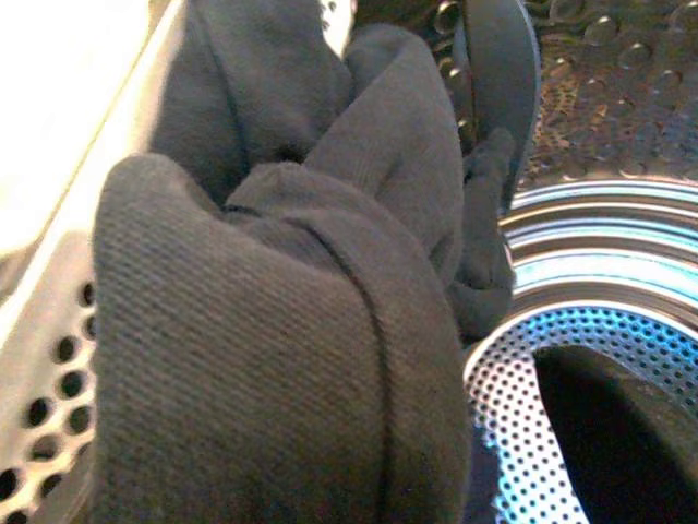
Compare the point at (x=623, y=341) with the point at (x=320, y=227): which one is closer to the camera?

point at (x=320, y=227)

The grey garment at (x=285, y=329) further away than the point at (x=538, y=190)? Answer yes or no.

no

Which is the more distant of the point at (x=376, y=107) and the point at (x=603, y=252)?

point at (x=603, y=252)

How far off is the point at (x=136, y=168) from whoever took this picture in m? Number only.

0.064

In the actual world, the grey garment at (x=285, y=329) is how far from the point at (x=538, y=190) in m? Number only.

0.517

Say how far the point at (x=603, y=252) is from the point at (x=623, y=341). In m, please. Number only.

0.103

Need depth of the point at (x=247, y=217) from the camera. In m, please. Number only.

0.066

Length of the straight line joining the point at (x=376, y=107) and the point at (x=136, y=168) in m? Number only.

0.054

